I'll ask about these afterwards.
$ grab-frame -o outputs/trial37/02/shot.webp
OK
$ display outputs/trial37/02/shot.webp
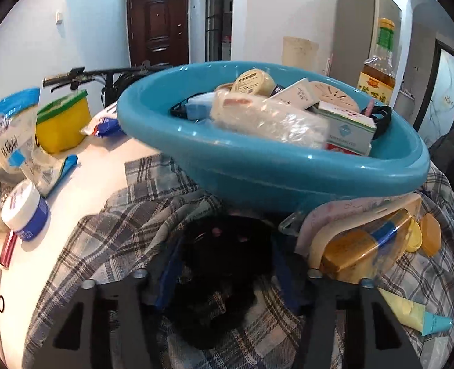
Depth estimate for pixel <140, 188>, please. 0.188 m.
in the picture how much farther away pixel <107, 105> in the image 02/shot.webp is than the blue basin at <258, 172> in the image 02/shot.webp 0.439 m.
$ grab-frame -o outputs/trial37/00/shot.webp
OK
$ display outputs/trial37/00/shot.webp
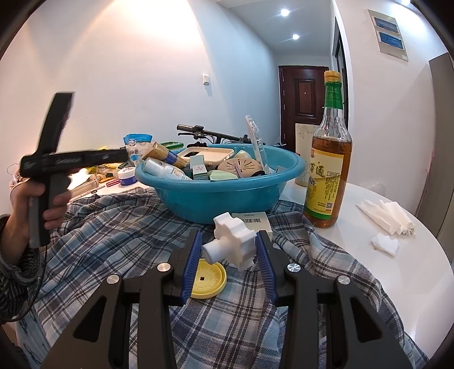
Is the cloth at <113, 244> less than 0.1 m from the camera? No.
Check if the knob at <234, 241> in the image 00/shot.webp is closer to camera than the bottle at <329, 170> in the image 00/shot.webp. Yes.
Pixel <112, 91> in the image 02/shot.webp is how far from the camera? 0.486 m.
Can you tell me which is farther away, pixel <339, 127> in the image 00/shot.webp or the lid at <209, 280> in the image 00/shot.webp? Pixel <339, 127> in the image 00/shot.webp.
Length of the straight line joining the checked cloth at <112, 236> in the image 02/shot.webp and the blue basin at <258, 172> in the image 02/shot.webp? 0.145 m.
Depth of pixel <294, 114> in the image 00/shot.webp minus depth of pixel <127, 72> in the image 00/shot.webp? 2.808 m.
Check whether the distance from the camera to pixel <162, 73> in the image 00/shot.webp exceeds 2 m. No.
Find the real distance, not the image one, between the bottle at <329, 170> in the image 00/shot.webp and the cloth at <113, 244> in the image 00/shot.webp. 0.365 m.
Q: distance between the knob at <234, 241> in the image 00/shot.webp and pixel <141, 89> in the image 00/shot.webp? 1.113 m.
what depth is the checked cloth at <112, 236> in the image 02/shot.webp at 0.141 m.
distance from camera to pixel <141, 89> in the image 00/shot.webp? 0.854 m.
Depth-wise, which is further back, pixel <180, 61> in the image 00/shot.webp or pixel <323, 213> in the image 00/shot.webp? Pixel <180, 61> in the image 00/shot.webp.
